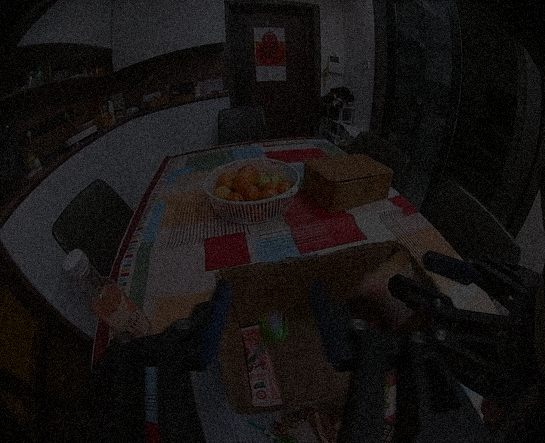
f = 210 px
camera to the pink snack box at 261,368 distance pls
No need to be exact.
244 millimeters.
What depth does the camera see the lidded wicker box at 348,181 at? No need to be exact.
490 millimeters.
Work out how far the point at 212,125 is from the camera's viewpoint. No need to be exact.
1622 millimeters.
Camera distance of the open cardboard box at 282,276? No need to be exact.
236 millimeters.
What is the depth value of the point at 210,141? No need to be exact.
1707 millimeters.
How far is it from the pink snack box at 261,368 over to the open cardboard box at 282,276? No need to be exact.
140 millimeters.
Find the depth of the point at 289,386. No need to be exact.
237 millimeters.
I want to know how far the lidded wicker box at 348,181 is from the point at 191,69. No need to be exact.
1937 millimeters.
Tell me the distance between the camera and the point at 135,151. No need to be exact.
1435 millimeters.
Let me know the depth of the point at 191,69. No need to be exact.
1432 millimeters.
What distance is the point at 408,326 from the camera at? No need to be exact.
221 millimeters.
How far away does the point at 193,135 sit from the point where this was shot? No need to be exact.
1634 millimeters.
